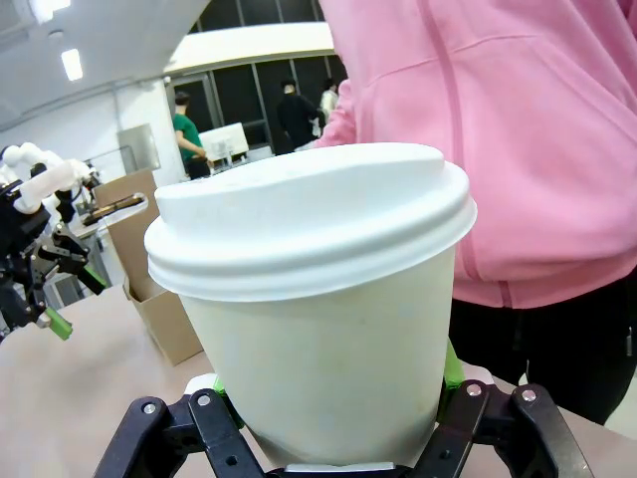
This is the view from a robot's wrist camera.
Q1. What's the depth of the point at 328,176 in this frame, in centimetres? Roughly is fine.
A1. 7 centimetres.

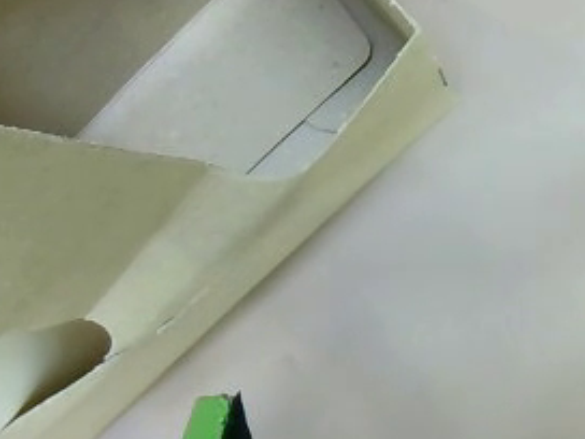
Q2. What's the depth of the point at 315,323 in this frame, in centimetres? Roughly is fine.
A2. 25 centimetres.

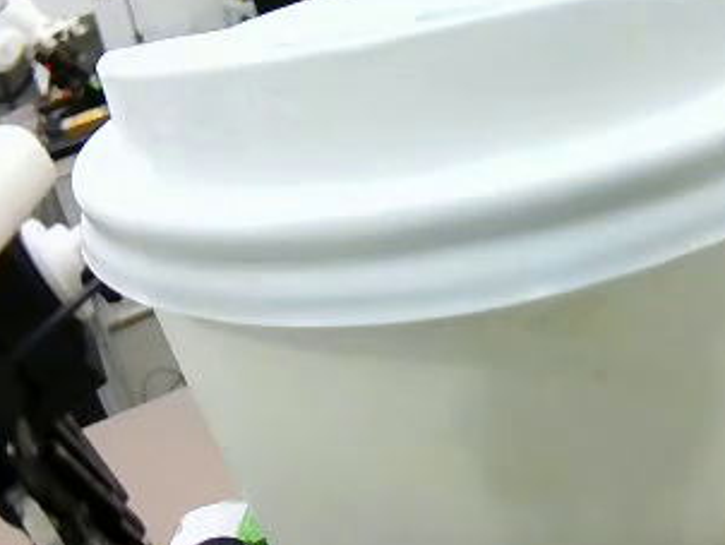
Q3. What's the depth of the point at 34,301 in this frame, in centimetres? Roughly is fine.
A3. 29 centimetres.

